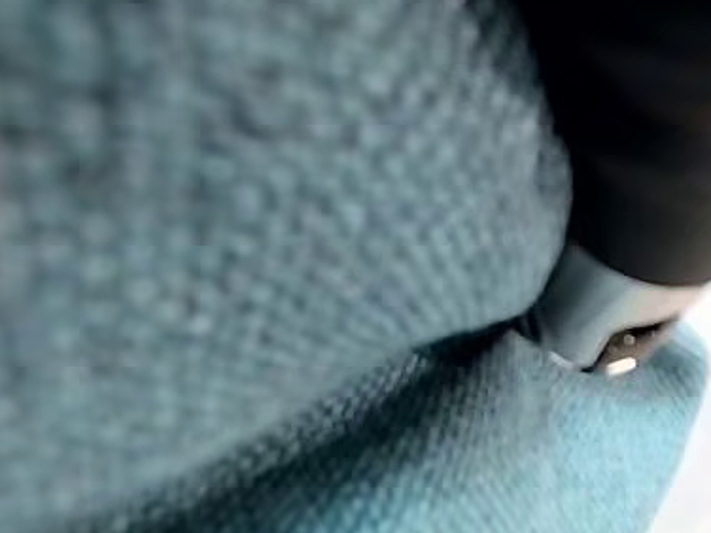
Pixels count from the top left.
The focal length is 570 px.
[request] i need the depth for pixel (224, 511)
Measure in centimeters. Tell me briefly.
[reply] From the lens, pixel (224, 511) is about 9 centimeters away.
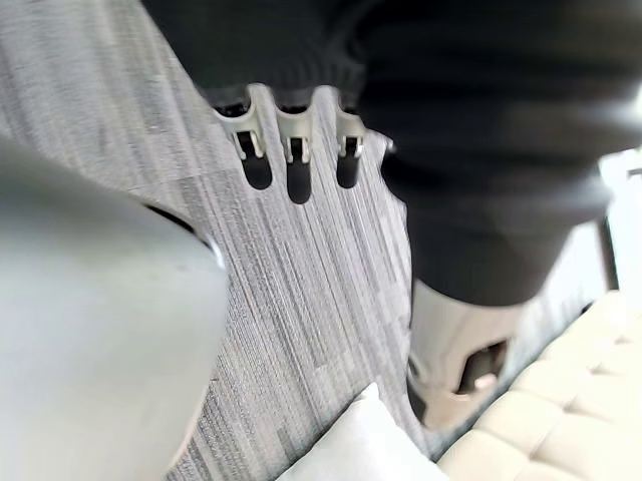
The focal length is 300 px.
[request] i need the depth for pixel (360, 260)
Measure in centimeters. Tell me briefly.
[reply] From the lens, pixel (360, 260) is about 79 centimeters away.
